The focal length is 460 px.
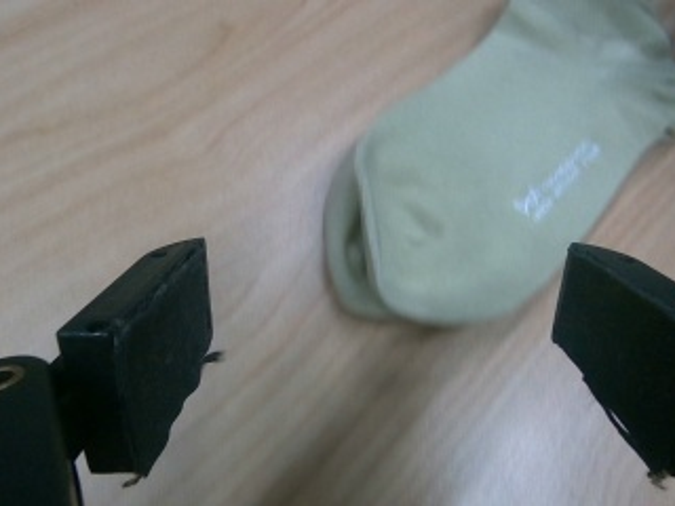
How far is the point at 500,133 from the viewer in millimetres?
179

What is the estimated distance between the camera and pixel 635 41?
21.0 centimetres

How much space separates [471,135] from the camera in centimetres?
17.7

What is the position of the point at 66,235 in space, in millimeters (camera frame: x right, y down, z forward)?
(-84, -6, 142)

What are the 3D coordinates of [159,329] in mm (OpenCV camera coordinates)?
(-29, 13, 76)

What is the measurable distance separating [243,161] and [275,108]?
2.7 centimetres

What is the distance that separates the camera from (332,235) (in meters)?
0.152

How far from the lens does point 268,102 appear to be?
0.573ft

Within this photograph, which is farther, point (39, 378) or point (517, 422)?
point (517, 422)

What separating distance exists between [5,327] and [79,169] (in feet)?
0.181

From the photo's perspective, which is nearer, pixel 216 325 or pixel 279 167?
pixel 216 325

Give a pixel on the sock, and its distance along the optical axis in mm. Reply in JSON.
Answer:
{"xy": [484, 199], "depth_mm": 165}

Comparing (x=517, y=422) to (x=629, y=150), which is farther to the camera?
(x=629, y=150)

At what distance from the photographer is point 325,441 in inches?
4.87

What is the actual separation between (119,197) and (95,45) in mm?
72

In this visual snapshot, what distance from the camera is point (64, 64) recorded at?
0.173 meters

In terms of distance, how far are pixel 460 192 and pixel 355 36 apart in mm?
86

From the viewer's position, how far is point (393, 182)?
0.537ft
